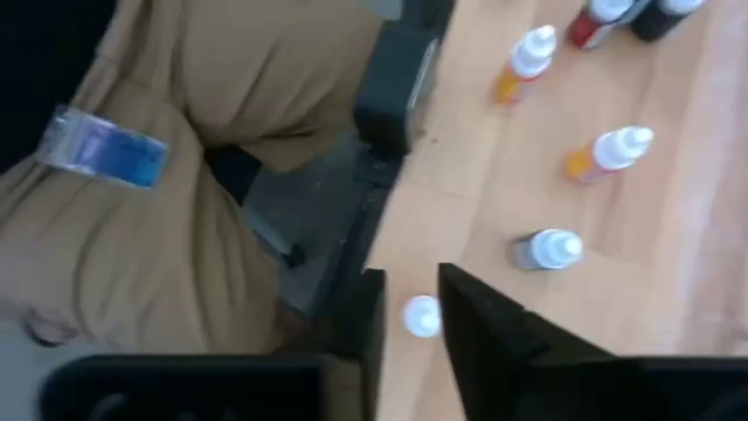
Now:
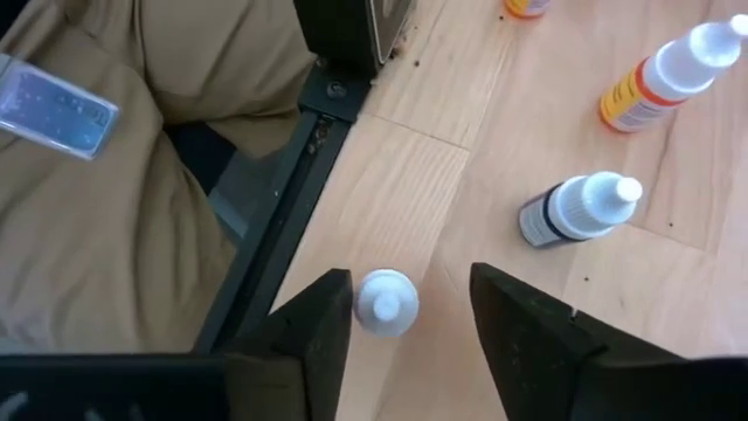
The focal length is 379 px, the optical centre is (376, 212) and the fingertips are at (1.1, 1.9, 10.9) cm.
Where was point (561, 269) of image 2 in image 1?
[542, 284]
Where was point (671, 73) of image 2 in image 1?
[607, 156]
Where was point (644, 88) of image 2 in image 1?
[592, 162]
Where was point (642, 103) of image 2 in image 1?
[592, 169]
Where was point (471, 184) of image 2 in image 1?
[479, 226]
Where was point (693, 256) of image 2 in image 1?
[634, 269]
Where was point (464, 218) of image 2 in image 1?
[475, 250]
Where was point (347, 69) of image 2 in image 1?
[386, 148]
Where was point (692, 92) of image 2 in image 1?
[623, 167]
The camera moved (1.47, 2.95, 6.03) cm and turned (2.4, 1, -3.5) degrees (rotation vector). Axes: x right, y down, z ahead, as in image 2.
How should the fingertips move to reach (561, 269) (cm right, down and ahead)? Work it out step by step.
Match in image 1: (542, 284)
Lens distortion: small
Without the rotation = (542, 284) rotated by (-2.4, -1, 3.5) degrees = (531, 310)
Shift in y = 310 − 269 = 41 px
Pixels from centre = 310 − 212 = 98 px
Depth = (focal length × move down − pixels from centre × move ahead) / shift = (379 × 2.95 − 98 × 6.03) / 41 = (1118.05 − 590.94) / 41 = 527.11 / 41 = 12.9 cm
Right of the camera = (x − centre x) × depth / focal length = (561 − 376) × 12.9 / 379 = 6.3 cm
Down from the camera = (y − centre y) × depth / focal length = (269 − 212) × 12.9 / 379 = 1.9 cm
Offset = (right, down, depth) − fingertips = (6.3, 1.9, 12.9) − (1.1, 1.9, 10.9) = (5.2, 0.0, 2.0) cm
Is that point where the fingertips would close? no
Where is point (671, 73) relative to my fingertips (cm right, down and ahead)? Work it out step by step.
Match in image 1: (607, 156)
Lens distortion: small
Without the rotation = (607, 156) rotated by (-2.4, -1, 3.5) degrees = (599, 186)
Shift in y = 186 − 73 = 113 px
Pixels from centre = 186 − 212 = -26 px
Depth = (focal length × move down − pixels from centre × move ahead) / shift = (379 × 2.95 − (-26) × 6.03) / 113 = (1118.05 − (-156.78)) / 113 = 1274.83 / 113 = 11.3 cm
Right of the camera = (x − centre x) × depth / focal length = (671 − 376) × 11.3 / 379 = 8.8 cm
Down from the camera = (y − centre y) × depth / focal length = (73 − 212) × 11.3 / 379 = -4.1 cm
Offset = (right, down, depth) − fingertips = (8.8, -4.1, 11.3) − (1.1, 1.9, 10.9) = (7.7, -6.0, 0.4) cm
Is that point where the fingertips would close? no
